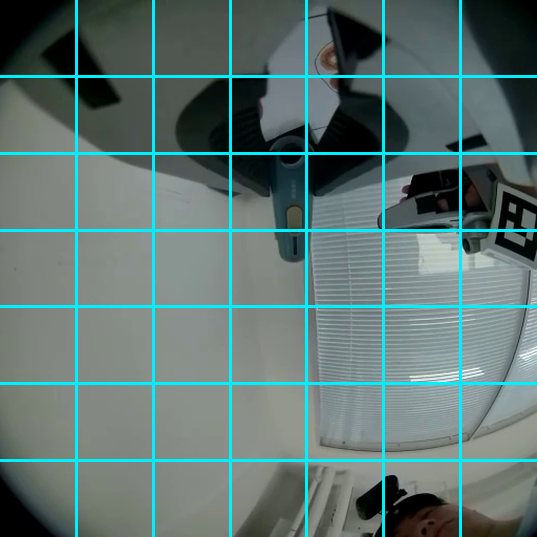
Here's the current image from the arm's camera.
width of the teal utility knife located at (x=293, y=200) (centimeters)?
Something like 2.9 centimeters.
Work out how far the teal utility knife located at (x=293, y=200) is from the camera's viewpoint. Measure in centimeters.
10.5 centimeters, roughly.
